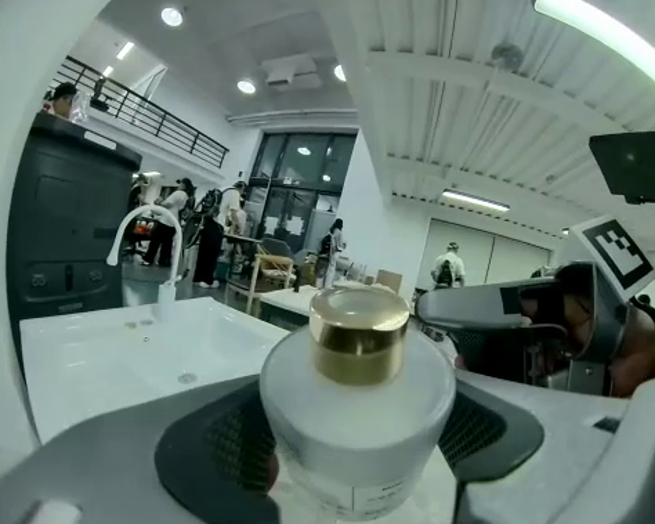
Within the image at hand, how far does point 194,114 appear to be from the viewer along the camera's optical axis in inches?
180.07

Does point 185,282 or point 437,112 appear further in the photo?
point 185,282

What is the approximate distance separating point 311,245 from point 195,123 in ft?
15.39

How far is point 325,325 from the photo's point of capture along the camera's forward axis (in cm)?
6.9

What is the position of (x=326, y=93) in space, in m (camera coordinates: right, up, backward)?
(-0.137, 4.381, -4.655)

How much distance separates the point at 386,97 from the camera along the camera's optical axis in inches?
71.42

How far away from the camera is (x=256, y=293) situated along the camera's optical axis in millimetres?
1478

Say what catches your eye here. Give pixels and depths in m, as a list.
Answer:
- frosted white bottle (357, 407): 0.065 m

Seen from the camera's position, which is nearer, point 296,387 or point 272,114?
point 296,387

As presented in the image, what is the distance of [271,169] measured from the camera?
5937 mm

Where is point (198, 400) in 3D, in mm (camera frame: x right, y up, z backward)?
(-55, -55, -70)

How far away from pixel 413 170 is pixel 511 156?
1.44 metres

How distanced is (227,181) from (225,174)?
0.820 ft

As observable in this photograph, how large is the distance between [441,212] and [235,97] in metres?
6.44

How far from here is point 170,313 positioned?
64.0 cm

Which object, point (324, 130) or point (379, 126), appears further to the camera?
point (324, 130)

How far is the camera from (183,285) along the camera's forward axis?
96.30 inches

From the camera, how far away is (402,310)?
0.234 feet
